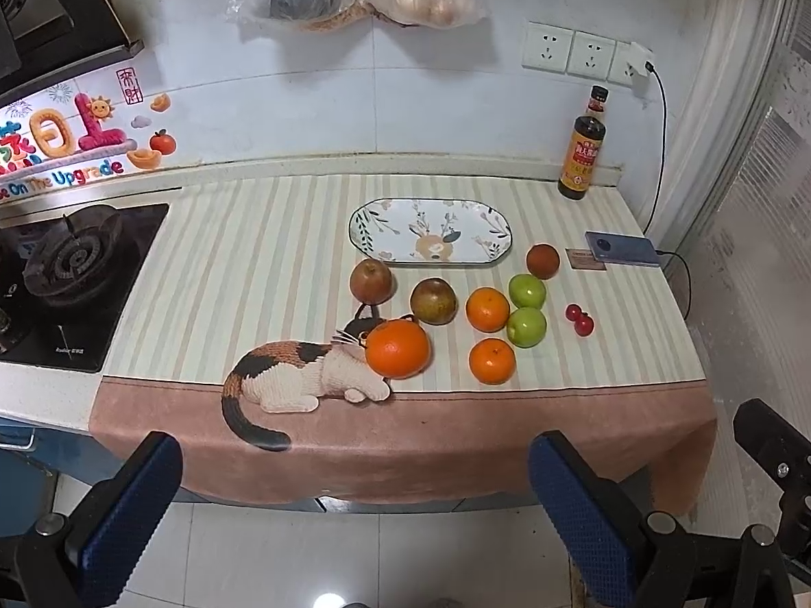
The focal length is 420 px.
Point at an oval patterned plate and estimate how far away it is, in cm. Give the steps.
Location: (430, 230)
Edge pixels: (347, 232), (513, 232)
Size in pixels = 513 - 347 = 166 px
Actual size ≈ 28.5 cm
Distance = focal length * actual size / size in pixels = 420 * 28.5 / 166 = 72.1 cm
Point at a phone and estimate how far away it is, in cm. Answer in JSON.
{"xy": [622, 249], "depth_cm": 67.1}
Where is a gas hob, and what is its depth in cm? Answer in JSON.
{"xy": [50, 284], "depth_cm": 66.6}
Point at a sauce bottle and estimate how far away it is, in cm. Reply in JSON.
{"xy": [585, 147], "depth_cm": 66.6}
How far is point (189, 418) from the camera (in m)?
0.535
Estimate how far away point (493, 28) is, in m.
0.562
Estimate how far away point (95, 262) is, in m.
0.692
